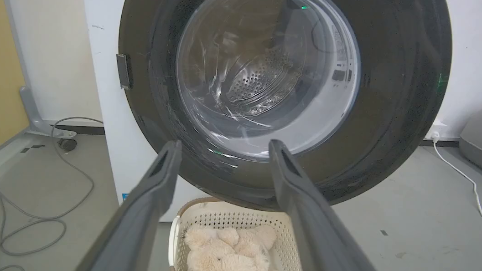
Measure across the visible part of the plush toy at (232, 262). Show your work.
Real span ≈ 17.2 cm
Endpoints: (187, 258), (269, 266)
Span in pixels = √((269 - 187)² + (266 - 258)²) = 82 px
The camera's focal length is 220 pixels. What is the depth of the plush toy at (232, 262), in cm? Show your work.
Depth = focal length · real span / span in pixels = 220 · 17.2 / 82 = 46.1 cm
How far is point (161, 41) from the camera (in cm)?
38.7
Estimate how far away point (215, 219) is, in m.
0.588
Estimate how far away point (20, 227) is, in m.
0.612
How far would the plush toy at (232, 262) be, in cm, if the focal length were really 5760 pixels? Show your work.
Depth = focal length · real span / span in pixels = 5760 · 17.2 / 82 = 1208.2 cm
